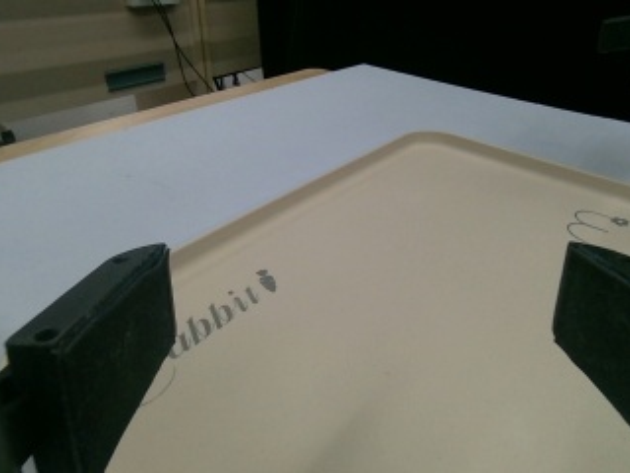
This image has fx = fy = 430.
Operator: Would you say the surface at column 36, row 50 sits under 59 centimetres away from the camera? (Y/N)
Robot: N
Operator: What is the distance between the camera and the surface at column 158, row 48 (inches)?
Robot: The depth is 56.3 inches.
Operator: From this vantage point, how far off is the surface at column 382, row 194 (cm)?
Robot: Its depth is about 32.6 centimetres.
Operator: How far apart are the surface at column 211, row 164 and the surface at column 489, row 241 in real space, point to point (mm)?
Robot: The distance is about 230 millimetres.
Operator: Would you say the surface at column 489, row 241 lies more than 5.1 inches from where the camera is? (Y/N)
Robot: Y
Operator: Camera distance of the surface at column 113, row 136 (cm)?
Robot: About 40.6 centimetres from the camera.
